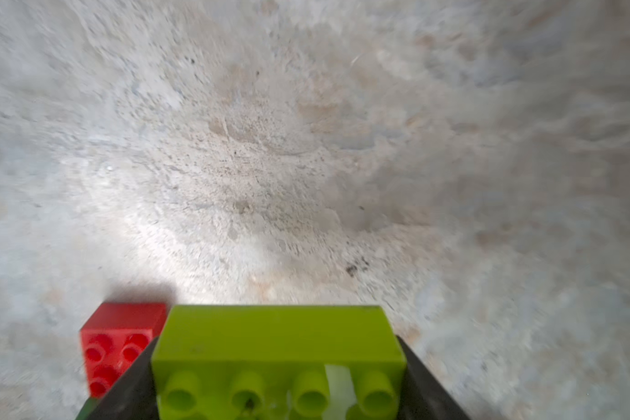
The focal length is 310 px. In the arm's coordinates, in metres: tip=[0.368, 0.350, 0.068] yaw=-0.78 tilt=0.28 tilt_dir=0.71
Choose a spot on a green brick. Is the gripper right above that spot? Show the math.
Green brick: at (252, 368)
Going straight down, the gripper lands at: (274, 348)
Offset right in the picture ≈ -0.006 m
Offset up in the picture ≈ 0.014 m (measured in the arm's xy plane; from this camera angle, the point appears below the landing spot)
Picture right, in the arm's axes = (cos(yaw), sin(yaw)) = (cos(-0.78), sin(-0.78)) = (0.711, -0.703)
Picture up, in the arm's axes = (-sin(yaw), cos(yaw)) = (0.703, 0.711)
Move = offset right × picture right + offset up × picture up = -0.006 × (0.711, -0.703) + 0.014 × (0.703, 0.711) = (0.006, 0.014) m
New position = tip + move = (0.368, 0.350) + (0.006, 0.014) = (0.374, 0.364) m
Length of the move = √(0.006² + 0.014²) = 0.015 m
Lined up (within 0.02 m)? 0.015 < 0.02, so yes
